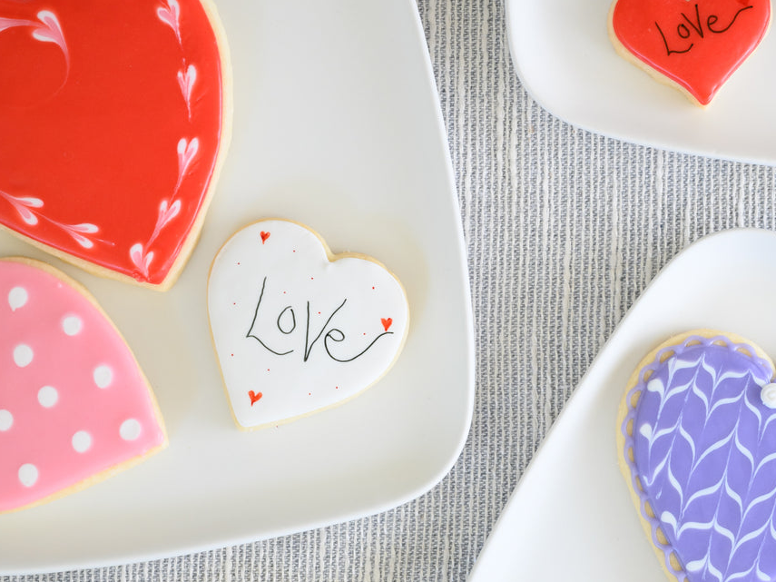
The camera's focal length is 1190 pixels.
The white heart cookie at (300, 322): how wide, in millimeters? 54 mm
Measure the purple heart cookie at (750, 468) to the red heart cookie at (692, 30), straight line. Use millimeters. 119 mm
